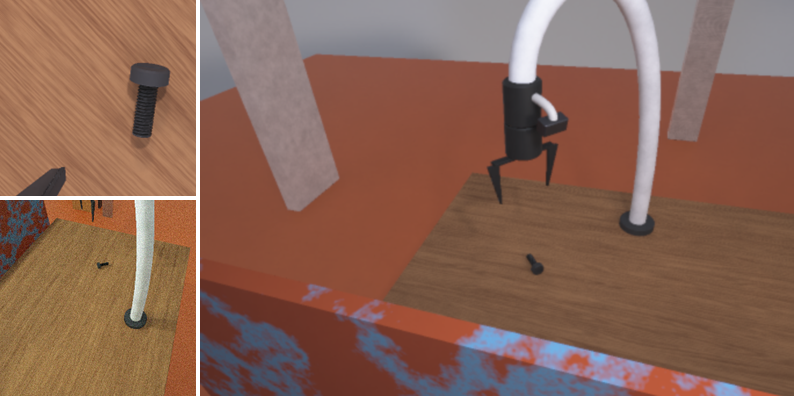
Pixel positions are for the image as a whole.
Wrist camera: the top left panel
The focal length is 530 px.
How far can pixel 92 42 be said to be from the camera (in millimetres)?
423

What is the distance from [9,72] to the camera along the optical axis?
17.44 inches

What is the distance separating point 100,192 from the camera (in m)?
0.455

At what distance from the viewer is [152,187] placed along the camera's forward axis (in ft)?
1.461

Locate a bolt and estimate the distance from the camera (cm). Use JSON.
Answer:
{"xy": [147, 95], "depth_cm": 40.2}

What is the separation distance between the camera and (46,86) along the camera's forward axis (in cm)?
44.0

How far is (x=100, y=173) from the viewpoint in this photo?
0.451 m
